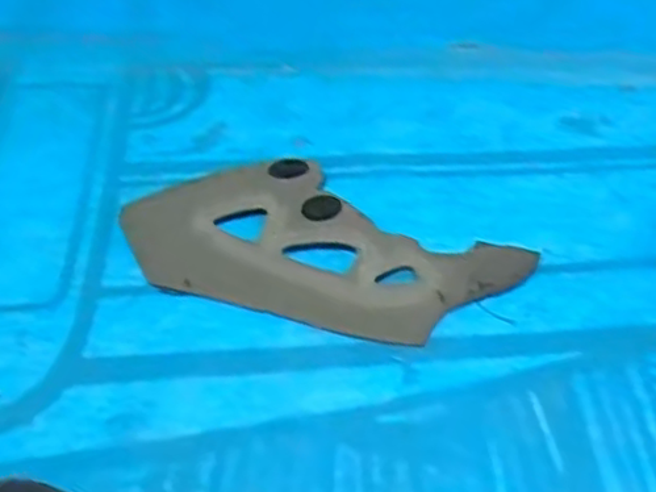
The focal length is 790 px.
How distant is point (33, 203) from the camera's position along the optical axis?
0.456 m

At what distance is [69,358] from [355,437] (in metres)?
0.141

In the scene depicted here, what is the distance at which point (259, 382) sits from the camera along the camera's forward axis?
37.1 cm

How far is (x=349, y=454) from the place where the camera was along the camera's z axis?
0.342 metres

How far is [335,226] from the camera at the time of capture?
1.446ft

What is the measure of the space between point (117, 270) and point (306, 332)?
0.109 m

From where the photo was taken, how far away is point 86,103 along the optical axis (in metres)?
0.542

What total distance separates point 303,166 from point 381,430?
0.609 ft

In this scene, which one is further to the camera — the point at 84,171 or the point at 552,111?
the point at 552,111

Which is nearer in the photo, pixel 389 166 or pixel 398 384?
pixel 398 384

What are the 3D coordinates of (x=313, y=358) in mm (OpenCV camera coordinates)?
(-7, 54, 381)

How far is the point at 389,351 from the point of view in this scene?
1.259 feet

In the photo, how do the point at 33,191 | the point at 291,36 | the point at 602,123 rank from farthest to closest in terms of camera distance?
1. the point at 291,36
2. the point at 602,123
3. the point at 33,191

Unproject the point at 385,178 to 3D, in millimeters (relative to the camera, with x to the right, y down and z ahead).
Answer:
(35, -41, 480)

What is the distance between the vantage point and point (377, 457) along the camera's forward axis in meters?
0.341

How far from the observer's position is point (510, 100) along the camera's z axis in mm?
555

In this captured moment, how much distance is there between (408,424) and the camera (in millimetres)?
354

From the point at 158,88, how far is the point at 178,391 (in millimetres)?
266

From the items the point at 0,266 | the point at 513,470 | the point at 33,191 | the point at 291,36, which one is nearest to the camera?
the point at 513,470

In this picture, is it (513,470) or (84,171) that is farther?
(84,171)

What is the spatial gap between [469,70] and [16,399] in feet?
1.269

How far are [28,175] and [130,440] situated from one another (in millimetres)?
206

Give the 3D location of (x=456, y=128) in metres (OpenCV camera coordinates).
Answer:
(0.086, -0.078, 0.528)
